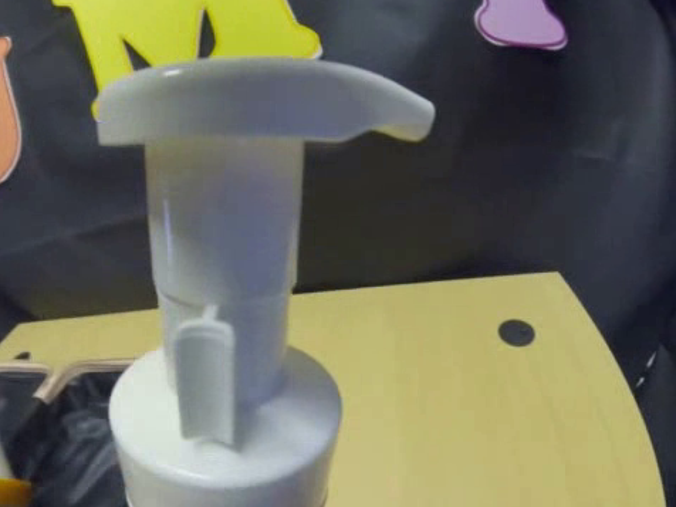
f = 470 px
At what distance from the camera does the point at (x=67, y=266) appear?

The depth is 77.1 centimeters.

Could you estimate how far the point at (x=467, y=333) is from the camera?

The depth is 61.2 centimeters.

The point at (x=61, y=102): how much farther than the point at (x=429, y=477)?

Something like 22.8 centimeters.

